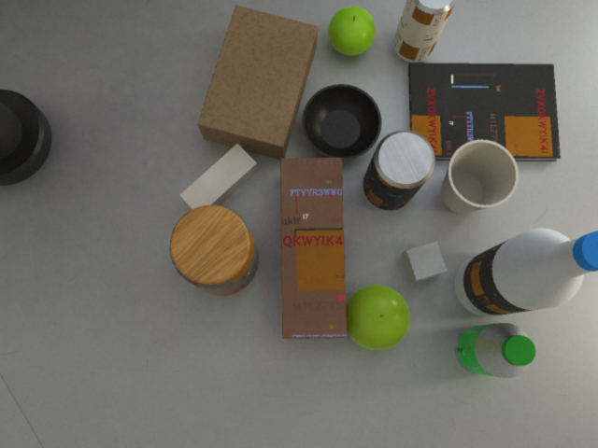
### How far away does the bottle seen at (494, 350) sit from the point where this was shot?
65.7 centimetres

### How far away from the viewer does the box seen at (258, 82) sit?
77.5 centimetres

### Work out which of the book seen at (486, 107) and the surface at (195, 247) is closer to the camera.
the surface at (195, 247)

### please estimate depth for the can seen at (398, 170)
69.1 centimetres

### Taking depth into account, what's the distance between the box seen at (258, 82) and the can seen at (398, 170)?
21.0 centimetres

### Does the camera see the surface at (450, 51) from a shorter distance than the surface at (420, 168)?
no

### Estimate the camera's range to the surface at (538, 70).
83.1 centimetres

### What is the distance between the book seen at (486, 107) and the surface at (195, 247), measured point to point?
41.7 centimetres

